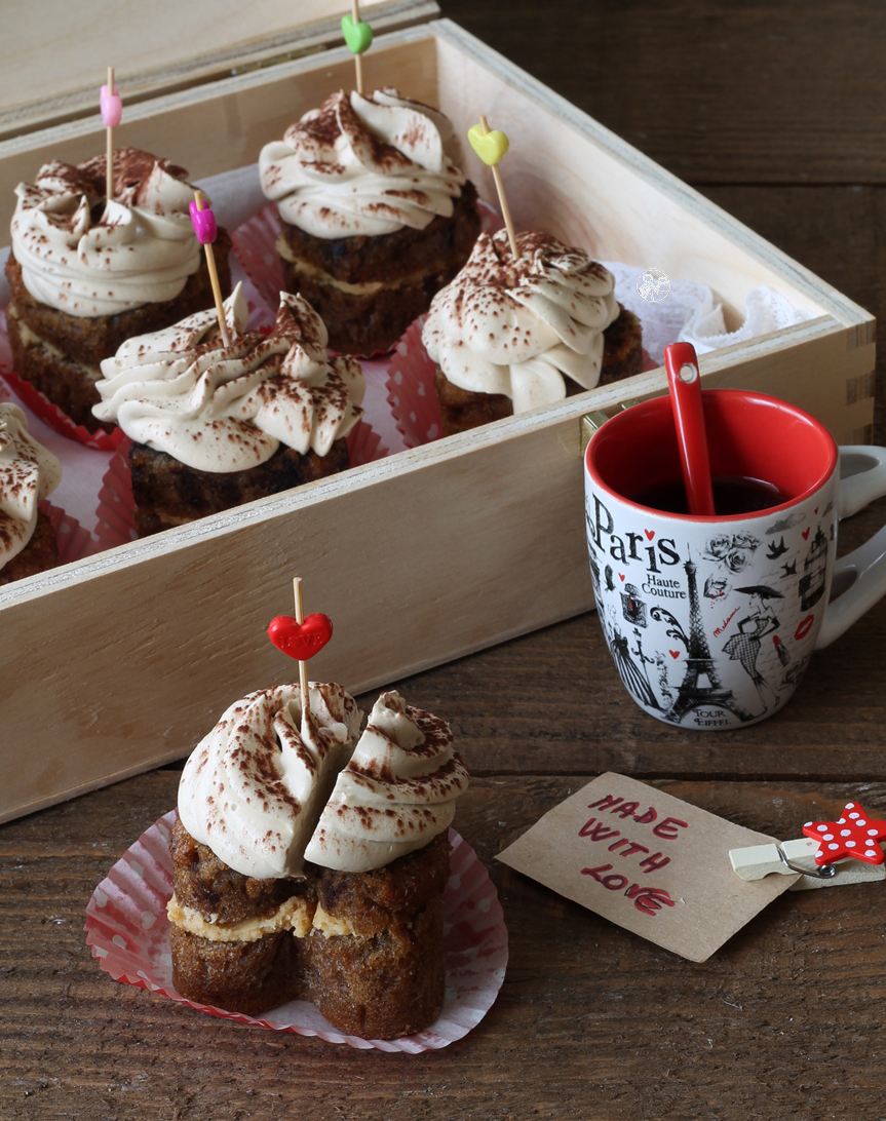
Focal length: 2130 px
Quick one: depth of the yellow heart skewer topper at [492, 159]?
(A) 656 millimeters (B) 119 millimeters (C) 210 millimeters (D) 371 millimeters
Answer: (A)
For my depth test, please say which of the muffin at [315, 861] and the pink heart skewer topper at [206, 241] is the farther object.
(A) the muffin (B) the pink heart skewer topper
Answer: (B)
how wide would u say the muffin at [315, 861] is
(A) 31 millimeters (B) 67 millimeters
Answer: (B)
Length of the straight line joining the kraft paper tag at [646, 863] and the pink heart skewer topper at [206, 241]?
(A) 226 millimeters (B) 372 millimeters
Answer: (A)
